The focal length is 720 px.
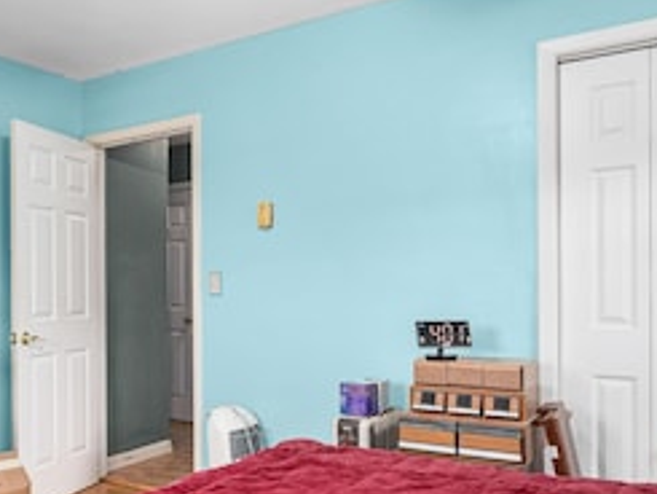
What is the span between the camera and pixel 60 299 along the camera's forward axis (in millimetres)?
3879

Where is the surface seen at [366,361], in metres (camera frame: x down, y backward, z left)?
(0.54, -3.51, -0.14)

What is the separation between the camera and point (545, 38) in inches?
127

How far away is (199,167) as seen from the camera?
392 cm

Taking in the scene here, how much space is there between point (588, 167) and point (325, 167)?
3.73ft

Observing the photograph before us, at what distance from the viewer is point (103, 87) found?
4.26 m

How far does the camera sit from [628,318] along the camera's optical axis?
311 centimetres

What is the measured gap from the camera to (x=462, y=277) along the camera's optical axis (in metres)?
3.33

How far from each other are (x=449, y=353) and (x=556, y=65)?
1269 mm

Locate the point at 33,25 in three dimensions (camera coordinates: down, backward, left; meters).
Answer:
(-1.11, -3.37, 1.48)

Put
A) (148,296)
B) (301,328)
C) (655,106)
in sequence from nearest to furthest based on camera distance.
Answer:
(655,106)
(301,328)
(148,296)

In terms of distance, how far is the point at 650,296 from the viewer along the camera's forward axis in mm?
3078

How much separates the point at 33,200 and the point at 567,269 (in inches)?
103

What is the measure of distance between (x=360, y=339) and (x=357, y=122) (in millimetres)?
1043

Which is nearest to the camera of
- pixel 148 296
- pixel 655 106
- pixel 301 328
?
pixel 655 106

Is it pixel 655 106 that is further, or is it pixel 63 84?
pixel 63 84

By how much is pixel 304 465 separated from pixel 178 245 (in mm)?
4718

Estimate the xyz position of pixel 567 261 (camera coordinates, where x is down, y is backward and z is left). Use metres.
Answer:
(0.07, -3.19, -0.91)

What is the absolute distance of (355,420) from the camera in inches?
127

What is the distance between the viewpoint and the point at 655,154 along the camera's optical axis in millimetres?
3094

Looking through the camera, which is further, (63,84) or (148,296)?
(148,296)

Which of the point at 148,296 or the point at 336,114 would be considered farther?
the point at 148,296

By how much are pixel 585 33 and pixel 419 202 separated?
3.01 feet
